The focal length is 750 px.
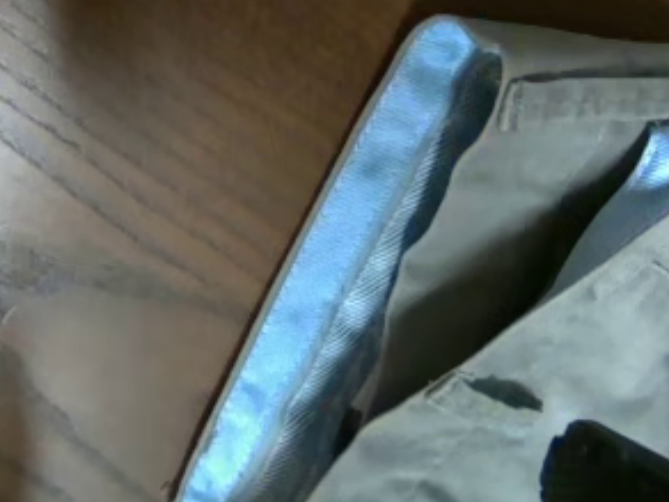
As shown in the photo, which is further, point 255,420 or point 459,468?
point 459,468

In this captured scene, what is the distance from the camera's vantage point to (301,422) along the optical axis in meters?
0.23

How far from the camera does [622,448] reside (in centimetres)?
9.3

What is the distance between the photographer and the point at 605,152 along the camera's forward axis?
21.8cm

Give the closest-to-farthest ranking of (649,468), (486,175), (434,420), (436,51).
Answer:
(649,468)
(436,51)
(486,175)
(434,420)

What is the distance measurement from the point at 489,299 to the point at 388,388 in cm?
4.0

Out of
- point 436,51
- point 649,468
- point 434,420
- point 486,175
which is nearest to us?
point 649,468

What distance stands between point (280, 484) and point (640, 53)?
0.531 ft

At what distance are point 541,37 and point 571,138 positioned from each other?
0.097 feet

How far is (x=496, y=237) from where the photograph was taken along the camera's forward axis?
22.0cm

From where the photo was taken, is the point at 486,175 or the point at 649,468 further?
the point at 486,175

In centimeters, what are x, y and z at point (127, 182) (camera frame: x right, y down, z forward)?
(-5.4, -1.8, 18.7)

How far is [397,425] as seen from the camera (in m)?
0.24

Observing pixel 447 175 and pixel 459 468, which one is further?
pixel 459 468

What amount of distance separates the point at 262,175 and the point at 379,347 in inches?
2.55

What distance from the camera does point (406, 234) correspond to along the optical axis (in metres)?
0.21

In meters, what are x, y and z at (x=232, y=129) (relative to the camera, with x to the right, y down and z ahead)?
(-0.027, -0.031, 0.189)

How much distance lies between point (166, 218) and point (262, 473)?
0.09 metres

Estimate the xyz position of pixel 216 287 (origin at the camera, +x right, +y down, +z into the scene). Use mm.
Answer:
(-33, 10, 207)

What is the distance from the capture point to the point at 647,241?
22.7 cm

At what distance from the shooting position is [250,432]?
229 mm

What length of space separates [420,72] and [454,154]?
25mm

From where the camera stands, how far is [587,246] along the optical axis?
0.23m
